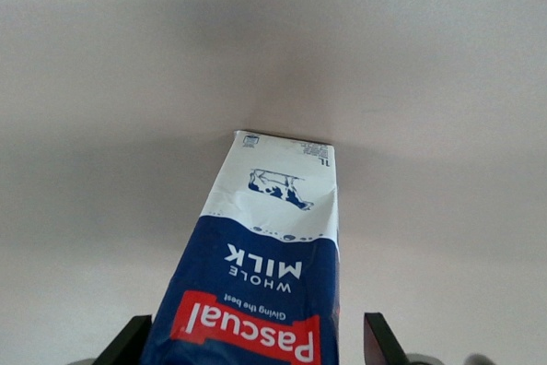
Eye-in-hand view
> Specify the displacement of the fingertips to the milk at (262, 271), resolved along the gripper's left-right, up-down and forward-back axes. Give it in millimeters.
right 3 / up 28 / back 14
